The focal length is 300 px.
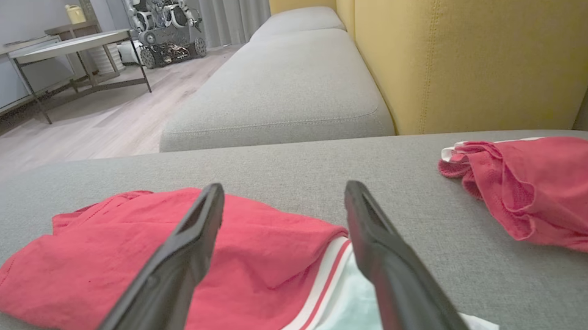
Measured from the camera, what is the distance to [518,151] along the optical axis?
0.280m

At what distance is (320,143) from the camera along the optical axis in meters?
0.487

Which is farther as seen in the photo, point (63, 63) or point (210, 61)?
point (210, 61)

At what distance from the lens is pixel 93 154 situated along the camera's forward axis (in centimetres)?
146.7

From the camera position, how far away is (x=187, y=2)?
11.531 feet

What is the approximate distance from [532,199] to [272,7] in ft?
9.900

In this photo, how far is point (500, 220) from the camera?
0.257 meters

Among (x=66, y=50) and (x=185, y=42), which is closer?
(x=66, y=50)

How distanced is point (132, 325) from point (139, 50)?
3.786m

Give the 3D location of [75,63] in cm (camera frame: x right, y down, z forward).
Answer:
(-198.1, -92.1, 260.1)

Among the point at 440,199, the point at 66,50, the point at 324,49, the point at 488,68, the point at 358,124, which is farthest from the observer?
the point at 66,50

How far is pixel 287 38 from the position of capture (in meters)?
1.385

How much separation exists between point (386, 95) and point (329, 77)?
0.154 meters

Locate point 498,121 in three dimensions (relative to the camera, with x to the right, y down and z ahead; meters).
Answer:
(0.381, -0.081, 0.571)

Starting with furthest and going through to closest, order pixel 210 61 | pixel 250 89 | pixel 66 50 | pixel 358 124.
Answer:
pixel 210 61 > pixel 66 50 > pixel 250 89 > pixel 358 124

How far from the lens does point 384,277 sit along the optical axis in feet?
0.262

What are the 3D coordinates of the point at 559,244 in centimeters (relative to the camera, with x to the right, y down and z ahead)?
(21.3, 6.4, 24.2)

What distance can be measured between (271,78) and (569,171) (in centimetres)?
70.4

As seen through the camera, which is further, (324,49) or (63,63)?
(63,63)

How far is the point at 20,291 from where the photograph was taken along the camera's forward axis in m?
0.253

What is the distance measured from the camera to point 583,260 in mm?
246

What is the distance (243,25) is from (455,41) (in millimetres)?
3586

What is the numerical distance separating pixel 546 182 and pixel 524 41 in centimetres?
35.8
